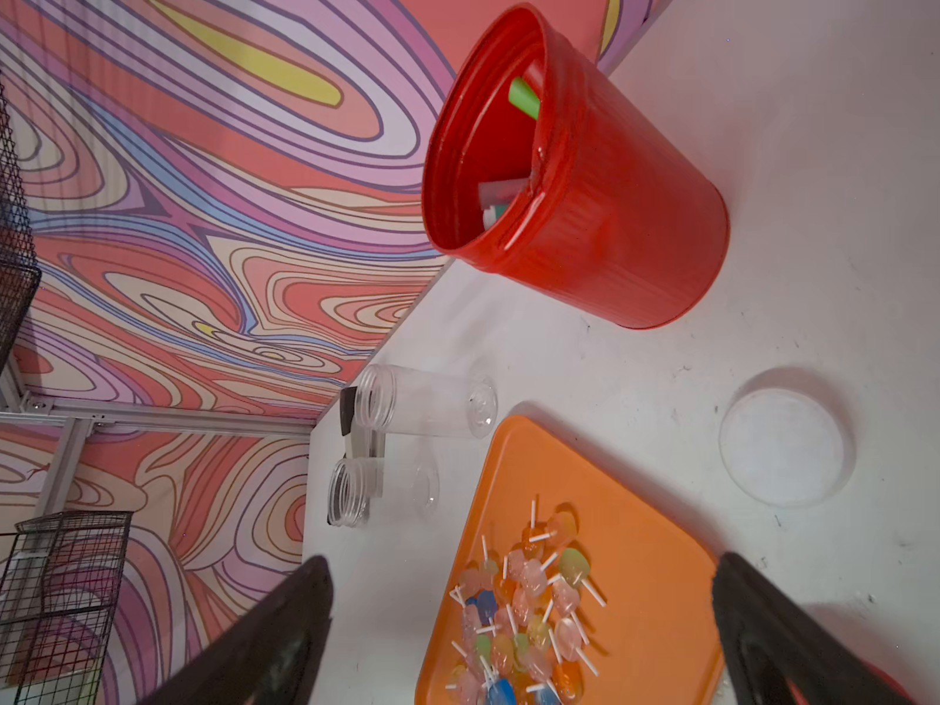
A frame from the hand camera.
the white lid at 786,444 offset from gripper (L/R): Right by 126 mm.
gripper approach distance the white lid at 786,444: 92 mm.
